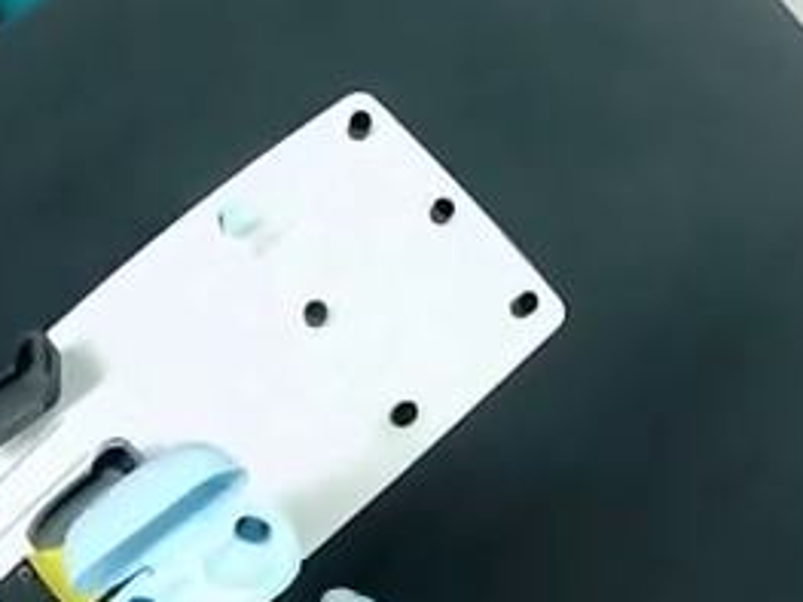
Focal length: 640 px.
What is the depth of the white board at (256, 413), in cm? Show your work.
Physical size ~ 15.8 cm
Opposite edges: (130, 264), (346, 520)
Size in pixels = sqrt((346 - 130)**2 + (520 - 264)**2) = 335 px
Distance = focal length * physical size / size in pixels = 640 * 15.8 / 335 = 30.2 cm
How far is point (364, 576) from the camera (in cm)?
29.3
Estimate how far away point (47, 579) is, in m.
0.139
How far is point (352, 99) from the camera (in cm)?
30.8
